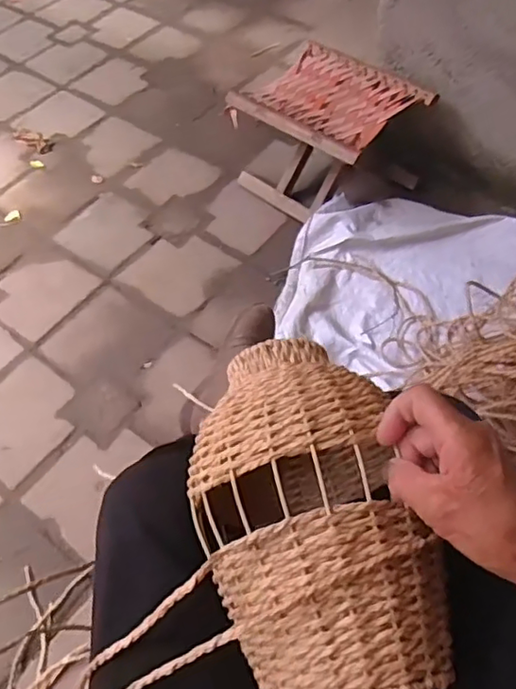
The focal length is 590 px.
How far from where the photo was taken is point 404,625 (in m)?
0.354

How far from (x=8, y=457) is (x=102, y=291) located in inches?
14.69

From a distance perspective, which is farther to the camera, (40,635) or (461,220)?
(461,220)

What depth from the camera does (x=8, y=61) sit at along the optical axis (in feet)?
5.878

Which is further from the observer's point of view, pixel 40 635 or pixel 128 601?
pixel 40 635

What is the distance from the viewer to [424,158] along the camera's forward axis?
1293 mm

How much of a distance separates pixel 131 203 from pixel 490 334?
2.719 feet

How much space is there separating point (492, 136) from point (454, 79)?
5.77 inches

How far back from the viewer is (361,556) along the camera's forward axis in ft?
1.169

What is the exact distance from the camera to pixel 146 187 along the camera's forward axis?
1395 mm

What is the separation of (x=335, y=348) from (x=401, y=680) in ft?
2.426

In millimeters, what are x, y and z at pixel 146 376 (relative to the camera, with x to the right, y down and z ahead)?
(-202, 57, 1077)

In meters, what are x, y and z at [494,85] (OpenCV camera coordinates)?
(0.458, -0.500, 1.118)

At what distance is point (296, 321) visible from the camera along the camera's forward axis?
1.089 meters

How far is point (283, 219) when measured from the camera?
129.4cm

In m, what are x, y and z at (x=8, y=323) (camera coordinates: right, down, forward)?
(-0.494, -0.043, 1.186)

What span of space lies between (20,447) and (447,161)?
40.74 inches

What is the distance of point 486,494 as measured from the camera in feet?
1.075

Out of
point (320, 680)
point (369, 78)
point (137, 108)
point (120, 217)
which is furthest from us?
point (137, 108)

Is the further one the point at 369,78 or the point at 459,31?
the point at 369,78

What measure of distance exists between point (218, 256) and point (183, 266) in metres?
0.077

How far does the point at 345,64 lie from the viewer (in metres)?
1.228

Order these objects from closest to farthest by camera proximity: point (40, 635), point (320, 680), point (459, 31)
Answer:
point (320, 680) < point (40, 635) < point (459, 31)
